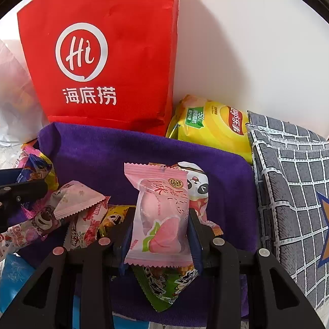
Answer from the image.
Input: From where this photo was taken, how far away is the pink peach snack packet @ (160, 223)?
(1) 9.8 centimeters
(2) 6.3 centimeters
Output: (1)
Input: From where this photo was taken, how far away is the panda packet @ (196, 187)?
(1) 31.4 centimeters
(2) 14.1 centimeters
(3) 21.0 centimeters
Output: (2)
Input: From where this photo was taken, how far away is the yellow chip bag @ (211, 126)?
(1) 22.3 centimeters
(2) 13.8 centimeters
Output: (1)
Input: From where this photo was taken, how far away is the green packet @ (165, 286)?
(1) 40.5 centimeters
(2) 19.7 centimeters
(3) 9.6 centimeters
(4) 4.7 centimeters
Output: (3)
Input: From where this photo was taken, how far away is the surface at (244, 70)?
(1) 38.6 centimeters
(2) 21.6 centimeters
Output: (2)
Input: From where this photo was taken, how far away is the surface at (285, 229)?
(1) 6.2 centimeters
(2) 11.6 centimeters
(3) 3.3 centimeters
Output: (2)
